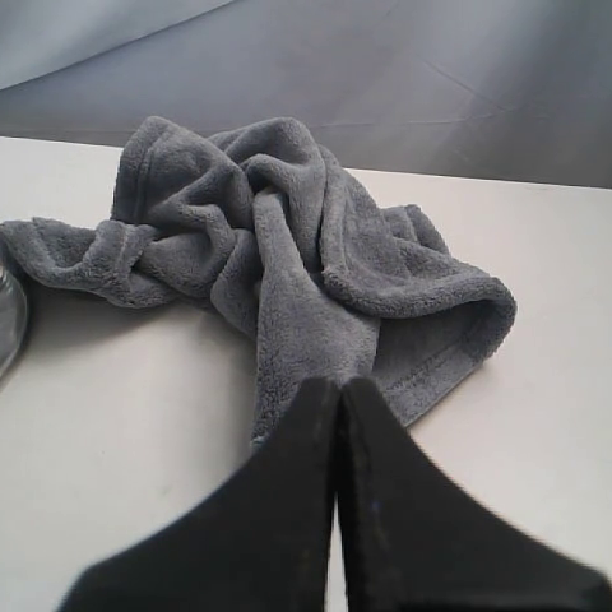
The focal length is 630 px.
[INFO] end effector tip to the towel @ (281,230) distance (inches): 7.8
